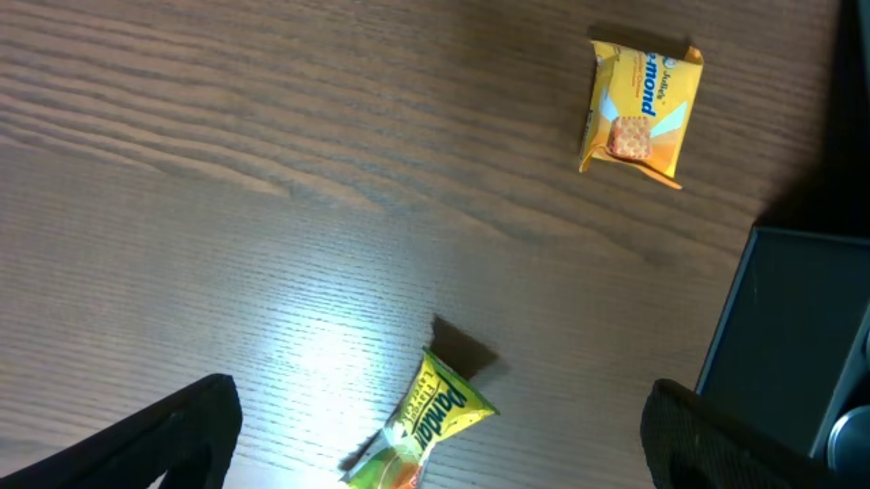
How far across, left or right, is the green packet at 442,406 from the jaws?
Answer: 0.3 cm to the right
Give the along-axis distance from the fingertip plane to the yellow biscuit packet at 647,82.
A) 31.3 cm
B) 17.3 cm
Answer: B)
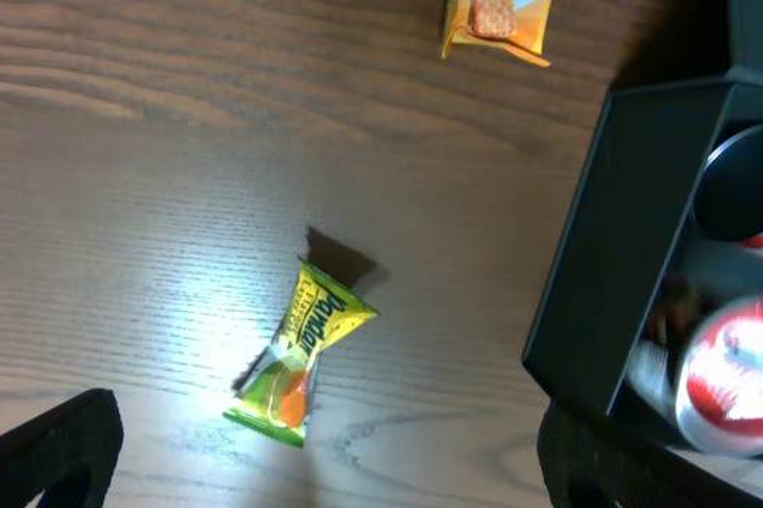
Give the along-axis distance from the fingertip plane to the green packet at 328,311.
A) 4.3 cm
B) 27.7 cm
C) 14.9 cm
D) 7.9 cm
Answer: C)
